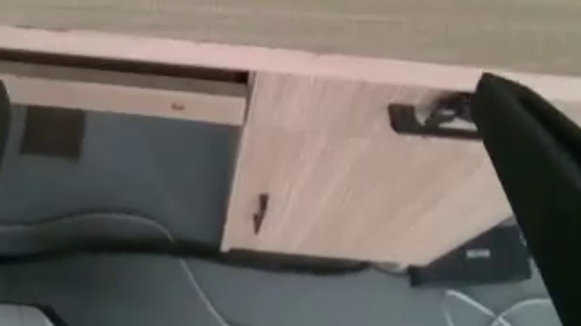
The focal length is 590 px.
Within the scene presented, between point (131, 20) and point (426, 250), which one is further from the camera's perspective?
point (426, 250)

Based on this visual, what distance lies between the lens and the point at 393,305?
107.1 cm

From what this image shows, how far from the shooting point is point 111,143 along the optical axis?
1.072 m

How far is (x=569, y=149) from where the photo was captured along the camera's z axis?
0.352ft

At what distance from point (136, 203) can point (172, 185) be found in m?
0.073

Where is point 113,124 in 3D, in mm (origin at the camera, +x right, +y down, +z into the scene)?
(-339, -75, 1095)

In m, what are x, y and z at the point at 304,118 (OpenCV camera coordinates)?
(0.010, -0.037, 0.495)

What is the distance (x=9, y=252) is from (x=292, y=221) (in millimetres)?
523

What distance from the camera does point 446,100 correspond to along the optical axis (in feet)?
1.489

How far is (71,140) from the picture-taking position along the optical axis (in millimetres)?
1059

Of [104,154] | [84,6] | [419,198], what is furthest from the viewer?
[104,154]

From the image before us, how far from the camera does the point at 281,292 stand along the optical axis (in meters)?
1.039

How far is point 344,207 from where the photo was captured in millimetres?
709

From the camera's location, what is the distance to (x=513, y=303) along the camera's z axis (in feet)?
3.664

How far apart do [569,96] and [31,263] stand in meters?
0.856

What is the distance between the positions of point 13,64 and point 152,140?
2.171ft

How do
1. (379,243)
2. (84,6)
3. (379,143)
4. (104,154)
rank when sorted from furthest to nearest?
(104,154) → (379,243) → (379,143) → (84,6)

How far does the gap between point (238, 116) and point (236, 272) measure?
1.920 ft

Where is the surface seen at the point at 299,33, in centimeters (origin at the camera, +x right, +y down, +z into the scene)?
(0.5, -8.4, 38.5)

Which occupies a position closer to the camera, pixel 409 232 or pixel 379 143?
pixel 379 143

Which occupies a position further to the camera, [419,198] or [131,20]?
[419,198]

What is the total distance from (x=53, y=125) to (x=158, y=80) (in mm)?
699

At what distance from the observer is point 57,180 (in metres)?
1.028
